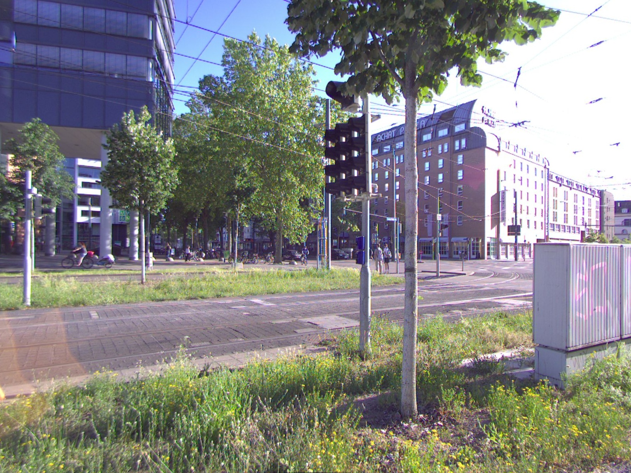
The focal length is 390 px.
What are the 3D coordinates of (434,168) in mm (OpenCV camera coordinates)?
(23617, -13055, 77227)

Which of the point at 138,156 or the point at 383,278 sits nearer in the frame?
the point at 138,156

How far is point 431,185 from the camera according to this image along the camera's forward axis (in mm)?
77804

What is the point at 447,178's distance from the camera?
74.8 m

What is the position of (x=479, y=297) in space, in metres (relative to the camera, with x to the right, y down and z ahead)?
(5.39, 1.91, 12.73)

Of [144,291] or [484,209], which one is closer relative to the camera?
[144,291]

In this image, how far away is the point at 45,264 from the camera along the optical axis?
86.9 ft

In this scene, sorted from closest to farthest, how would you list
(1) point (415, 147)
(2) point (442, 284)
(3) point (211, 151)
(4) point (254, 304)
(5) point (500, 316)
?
1. (1) point (415, 147)
2. (5) point (500, 316)
3. (4) point (254, 304)
4. (2) point (442, 284)
5. (3) point (211, 151)

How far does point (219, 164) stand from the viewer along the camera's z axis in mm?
32714

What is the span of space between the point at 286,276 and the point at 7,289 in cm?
1041

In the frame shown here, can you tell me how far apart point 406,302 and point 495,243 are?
68.1 m

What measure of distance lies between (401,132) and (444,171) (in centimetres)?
7697

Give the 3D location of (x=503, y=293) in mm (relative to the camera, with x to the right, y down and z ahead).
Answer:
(6754, 1953, 13902)

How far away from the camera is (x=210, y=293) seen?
1260 cm

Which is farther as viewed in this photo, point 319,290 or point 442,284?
point 442,284

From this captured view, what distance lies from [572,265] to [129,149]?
566 inches

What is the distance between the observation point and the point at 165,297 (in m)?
11.7

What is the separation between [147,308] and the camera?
983 centimetres

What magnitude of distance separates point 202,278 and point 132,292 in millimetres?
4299

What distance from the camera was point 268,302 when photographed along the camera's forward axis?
1099 cm

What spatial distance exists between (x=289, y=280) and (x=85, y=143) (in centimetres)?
2799

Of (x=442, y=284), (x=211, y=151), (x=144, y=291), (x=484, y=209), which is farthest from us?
(x=484, y=209)

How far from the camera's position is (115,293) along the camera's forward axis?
11700 millimetres
